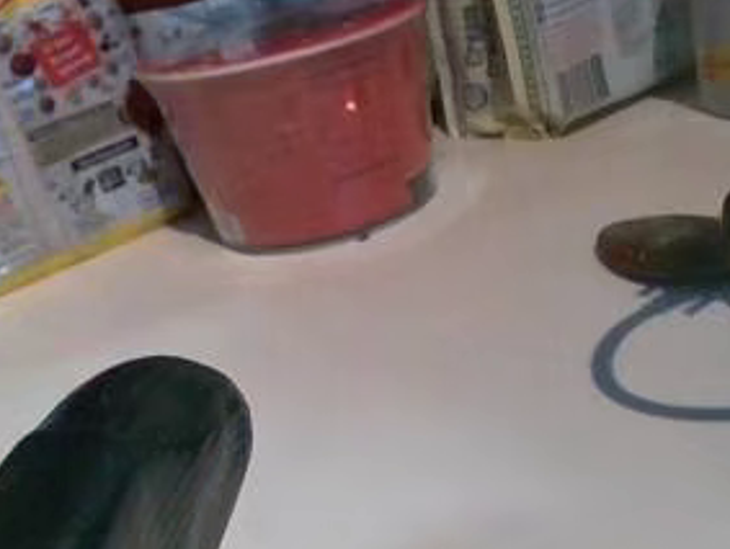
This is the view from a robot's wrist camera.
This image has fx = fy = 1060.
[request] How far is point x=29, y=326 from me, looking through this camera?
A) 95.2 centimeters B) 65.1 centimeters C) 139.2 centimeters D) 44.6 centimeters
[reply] D)
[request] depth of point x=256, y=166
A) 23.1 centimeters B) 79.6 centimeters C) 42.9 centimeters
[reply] C)
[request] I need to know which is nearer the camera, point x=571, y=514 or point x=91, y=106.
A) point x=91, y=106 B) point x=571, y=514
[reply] B)
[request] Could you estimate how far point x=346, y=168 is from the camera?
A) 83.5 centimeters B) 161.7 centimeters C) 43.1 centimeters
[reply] C)
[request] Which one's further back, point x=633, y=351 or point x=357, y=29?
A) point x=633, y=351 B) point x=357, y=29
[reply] B)
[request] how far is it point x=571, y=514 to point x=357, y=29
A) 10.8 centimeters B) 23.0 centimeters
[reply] B)
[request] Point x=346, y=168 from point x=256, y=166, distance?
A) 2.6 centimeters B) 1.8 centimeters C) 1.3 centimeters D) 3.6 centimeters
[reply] D)
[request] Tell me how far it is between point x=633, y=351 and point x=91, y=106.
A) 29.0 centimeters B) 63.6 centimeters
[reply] A)
